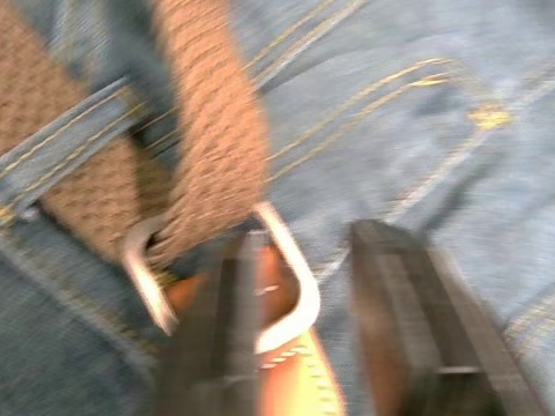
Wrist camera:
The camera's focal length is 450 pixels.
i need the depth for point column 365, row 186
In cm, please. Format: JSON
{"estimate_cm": 16.8}

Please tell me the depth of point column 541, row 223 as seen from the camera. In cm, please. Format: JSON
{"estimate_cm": 19.2}

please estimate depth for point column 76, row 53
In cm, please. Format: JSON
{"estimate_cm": 14.4}

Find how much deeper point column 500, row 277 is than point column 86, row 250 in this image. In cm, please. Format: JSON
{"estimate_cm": 5.1}

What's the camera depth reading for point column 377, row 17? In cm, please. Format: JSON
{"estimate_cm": 20.7}

